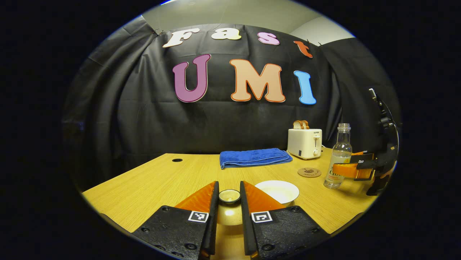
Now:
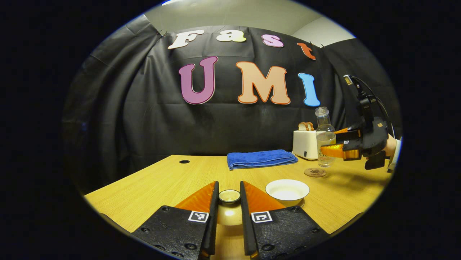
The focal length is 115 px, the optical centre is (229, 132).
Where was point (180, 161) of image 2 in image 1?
[173, 160]
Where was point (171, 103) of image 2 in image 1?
[165, 101]
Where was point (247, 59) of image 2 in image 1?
[241, 56]
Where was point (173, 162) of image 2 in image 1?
[166, 160]
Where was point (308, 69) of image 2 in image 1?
[305, 67]
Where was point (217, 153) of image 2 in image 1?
[210, 151]
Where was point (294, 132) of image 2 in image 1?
[289, 130]
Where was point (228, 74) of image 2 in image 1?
[221, 71]
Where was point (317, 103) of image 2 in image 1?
[313, 101]
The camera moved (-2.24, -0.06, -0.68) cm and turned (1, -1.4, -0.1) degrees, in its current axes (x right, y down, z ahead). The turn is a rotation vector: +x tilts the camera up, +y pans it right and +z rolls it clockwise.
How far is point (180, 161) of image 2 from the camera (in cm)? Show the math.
In image 1: (173, 160)
Lens distortion: too large to triangulate
Depth: about 51.9 cm
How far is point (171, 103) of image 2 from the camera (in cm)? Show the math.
In image 1: (165, 101)
Lens distortion: too large to triangulate
Depth: about 60.8 cm
